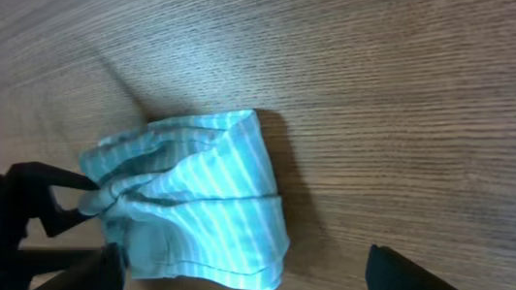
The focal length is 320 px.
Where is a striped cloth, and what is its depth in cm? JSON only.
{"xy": [185, 204], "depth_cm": 20.7}
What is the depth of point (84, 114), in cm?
28.2
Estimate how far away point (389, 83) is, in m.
0.159
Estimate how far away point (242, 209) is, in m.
0.189
